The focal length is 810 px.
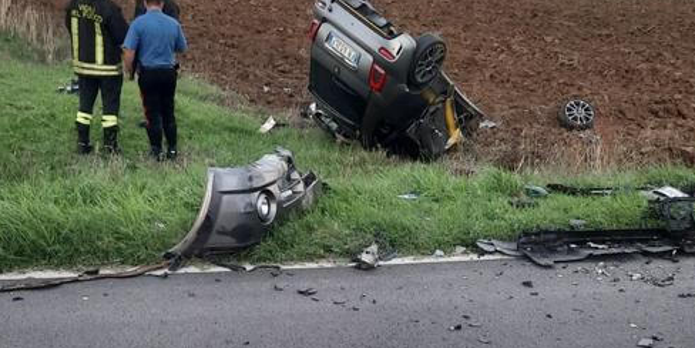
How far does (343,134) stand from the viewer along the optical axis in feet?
27.2

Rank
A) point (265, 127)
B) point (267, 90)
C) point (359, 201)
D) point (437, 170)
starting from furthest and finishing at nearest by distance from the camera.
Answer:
point (267, 90) → point (265, 127) → point (437, 170) → point (359, 201)

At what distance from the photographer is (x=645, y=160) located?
29.2ft

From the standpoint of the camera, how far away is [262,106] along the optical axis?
1097 cm

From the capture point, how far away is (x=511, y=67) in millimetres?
14070

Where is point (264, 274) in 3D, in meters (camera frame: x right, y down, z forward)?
(-0.51, 0.62, 4.99)

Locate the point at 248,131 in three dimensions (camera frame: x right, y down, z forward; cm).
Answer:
(-112, -47, 914)

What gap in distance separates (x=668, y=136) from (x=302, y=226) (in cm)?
604

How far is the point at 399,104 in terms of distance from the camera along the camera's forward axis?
7.43 m

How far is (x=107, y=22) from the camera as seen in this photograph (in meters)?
7.38

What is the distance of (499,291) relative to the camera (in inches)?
192

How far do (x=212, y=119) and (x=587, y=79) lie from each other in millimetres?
7013

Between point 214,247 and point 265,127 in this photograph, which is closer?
point 214,247

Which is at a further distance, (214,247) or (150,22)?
(150,22)

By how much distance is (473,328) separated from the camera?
4368mm

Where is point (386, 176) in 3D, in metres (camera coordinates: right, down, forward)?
(0.34, 0.02, 6.94)

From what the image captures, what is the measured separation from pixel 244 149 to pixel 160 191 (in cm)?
233

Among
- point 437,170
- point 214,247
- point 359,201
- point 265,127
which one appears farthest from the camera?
point 265,127

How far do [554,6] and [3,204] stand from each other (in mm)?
24066

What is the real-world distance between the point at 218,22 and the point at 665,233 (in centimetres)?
1430

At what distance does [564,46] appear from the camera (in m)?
17.5

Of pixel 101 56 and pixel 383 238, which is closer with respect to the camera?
pixel 383 238

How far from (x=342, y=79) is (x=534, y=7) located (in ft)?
65.0
